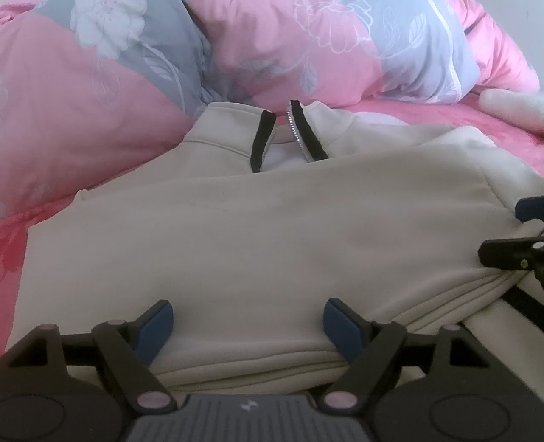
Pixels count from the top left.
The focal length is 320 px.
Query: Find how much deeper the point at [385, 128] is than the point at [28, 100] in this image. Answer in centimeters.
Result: Estimated 10.8 centimeters.
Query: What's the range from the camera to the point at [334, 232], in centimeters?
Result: Close to 19.9 centimeters.
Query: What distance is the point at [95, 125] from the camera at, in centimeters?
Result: It's 28.5 centimeters away.
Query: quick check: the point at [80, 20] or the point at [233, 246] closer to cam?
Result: The point at [233, 246] is closer.
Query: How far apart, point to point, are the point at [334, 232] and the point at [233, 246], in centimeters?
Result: That's roughly 6.4 centimeters.
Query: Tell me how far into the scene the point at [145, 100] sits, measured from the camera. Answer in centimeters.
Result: Roughly 31.7 centimeters.
